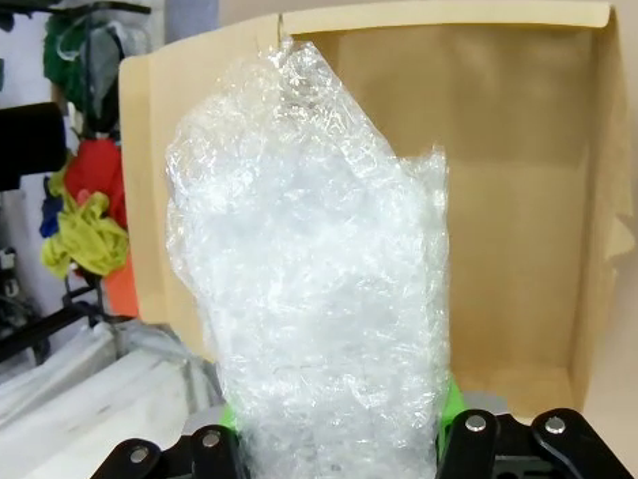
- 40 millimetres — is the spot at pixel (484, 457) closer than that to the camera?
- Nope
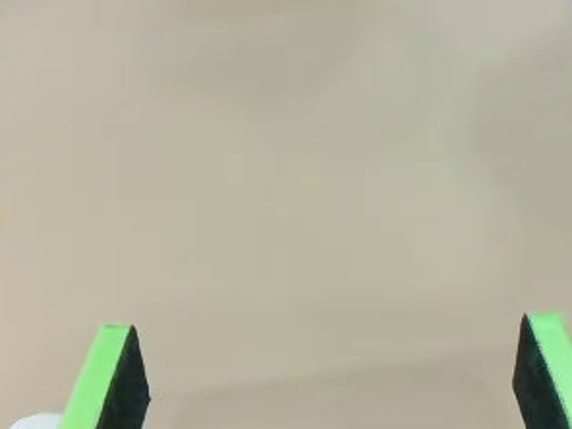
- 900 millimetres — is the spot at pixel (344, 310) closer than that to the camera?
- Yep
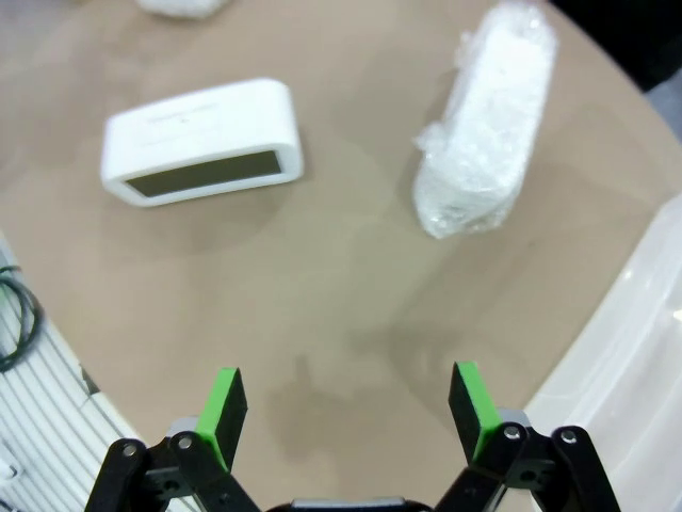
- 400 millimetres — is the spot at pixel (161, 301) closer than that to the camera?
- Yep
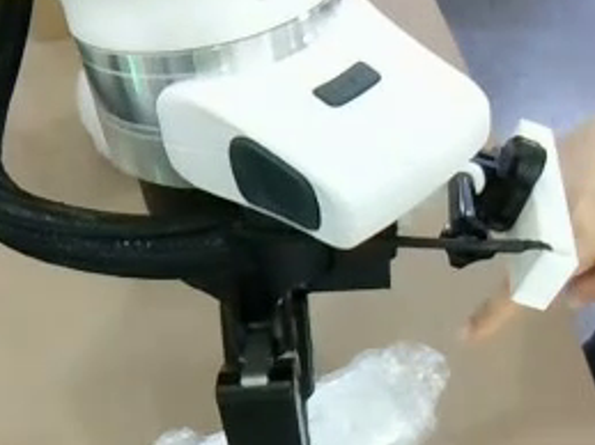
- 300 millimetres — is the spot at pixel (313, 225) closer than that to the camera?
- Yep
